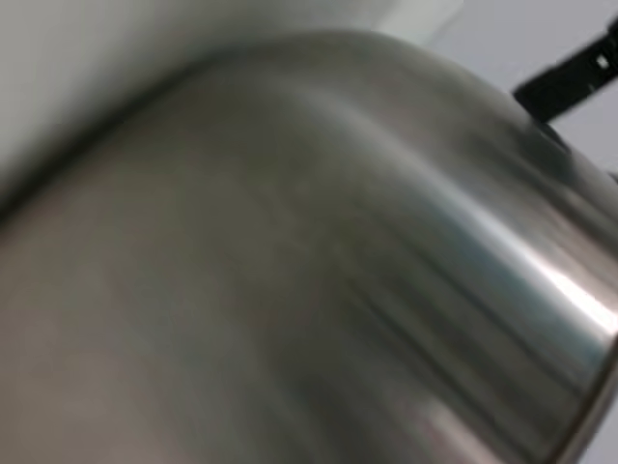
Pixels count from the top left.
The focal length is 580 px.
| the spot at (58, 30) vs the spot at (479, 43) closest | the spot at (58, 30) |
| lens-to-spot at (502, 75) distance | 67 centimetres |
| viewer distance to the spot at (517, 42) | 65 centimetres |
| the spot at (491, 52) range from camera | 67 centimetres |
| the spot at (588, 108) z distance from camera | 65 centimetres |
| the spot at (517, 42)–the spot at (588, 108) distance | 11 centimetres |
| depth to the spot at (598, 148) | 67 centimetres |
